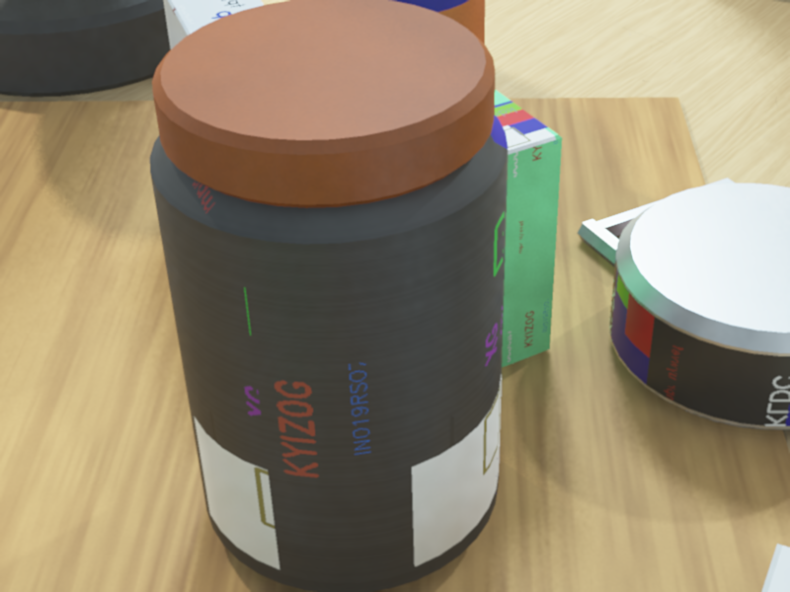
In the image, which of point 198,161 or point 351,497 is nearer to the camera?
point 198,161

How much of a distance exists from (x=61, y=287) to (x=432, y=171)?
8.38 inches

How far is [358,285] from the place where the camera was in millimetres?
247

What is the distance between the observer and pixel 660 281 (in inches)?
13.82

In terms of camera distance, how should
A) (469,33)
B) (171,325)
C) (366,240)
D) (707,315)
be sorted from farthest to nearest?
1. (171,325)
2. (707,315)
3. (469,33)
4. (366,240)

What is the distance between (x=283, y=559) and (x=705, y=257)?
152mm

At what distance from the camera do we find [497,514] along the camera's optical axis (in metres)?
0.328

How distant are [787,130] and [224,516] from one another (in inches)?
11.83

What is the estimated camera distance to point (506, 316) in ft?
1.197

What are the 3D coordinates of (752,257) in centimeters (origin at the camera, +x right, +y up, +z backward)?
(10.4, 1.1, -36.0)

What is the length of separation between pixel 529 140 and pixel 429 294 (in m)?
0.096

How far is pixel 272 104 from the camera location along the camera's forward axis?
245 millimetres

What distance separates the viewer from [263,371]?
263 mm

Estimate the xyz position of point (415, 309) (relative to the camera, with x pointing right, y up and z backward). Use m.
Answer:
(0.004, -0.003, -0.255)

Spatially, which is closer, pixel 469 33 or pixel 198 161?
pixel 198 161

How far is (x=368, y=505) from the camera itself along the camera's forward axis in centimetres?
28.3

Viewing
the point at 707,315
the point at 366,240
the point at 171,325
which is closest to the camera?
the point at 366,240

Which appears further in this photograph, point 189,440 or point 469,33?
point 189,440

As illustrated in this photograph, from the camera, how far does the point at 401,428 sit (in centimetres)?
27.2

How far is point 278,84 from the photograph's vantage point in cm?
25.2

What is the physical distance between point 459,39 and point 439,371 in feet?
0.235

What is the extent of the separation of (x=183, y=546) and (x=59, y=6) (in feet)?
0.962

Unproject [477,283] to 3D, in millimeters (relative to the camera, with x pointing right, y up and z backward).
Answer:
(18, 3, -265)
